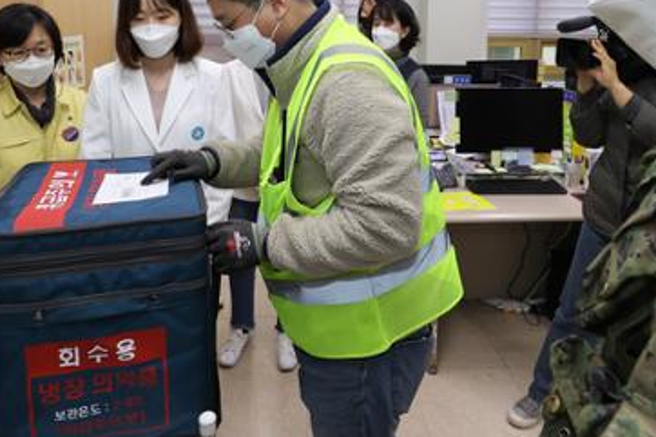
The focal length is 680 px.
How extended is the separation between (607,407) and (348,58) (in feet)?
2.48

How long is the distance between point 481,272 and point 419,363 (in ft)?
7.56

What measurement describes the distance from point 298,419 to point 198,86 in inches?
50.5

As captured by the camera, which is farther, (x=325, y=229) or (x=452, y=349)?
(x=452, y=349)

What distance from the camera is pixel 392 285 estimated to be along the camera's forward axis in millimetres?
1304

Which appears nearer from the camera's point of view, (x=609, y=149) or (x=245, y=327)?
(x=609, y=149)

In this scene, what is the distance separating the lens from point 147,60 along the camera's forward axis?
2257mm

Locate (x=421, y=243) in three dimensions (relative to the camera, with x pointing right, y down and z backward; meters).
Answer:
(0.18, 0.05, -1.33)

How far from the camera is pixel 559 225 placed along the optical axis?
357cm

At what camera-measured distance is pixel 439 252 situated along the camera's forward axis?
1.40 metres

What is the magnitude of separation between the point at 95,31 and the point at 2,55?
948mm

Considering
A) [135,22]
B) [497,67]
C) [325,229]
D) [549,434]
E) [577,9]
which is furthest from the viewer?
[577,9]

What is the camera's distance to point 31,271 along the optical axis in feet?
3.10

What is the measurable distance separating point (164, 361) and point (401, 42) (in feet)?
9.98

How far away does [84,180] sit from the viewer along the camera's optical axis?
123 centimetres

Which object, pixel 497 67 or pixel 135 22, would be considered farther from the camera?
pixel 497 67

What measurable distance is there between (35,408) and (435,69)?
12.8 feet

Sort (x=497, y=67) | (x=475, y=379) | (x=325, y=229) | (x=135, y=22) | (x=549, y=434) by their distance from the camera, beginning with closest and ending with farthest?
(x=549, y=434) < (x=325, y=229) < (x=135, y=22) < (x=475, y=379) < (x=497, y=67)

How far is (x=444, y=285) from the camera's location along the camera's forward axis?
141 cm

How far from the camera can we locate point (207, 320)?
1.07 metres

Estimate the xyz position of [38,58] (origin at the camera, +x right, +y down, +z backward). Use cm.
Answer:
(-92, -51, -210)

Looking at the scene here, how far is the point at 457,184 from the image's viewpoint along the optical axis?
10.4ft

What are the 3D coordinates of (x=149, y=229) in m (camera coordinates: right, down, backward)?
(-0.26, 0.01, -0.99)
